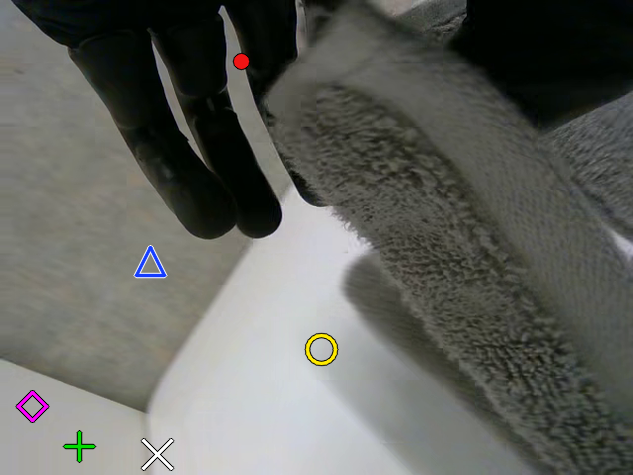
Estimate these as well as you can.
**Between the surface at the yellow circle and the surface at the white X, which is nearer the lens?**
surface at the yellow circle

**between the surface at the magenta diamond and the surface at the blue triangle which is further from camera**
surface at the blue triangle

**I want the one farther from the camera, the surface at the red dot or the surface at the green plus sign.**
surface at the red dot

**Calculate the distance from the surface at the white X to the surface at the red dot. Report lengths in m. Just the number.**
0.553

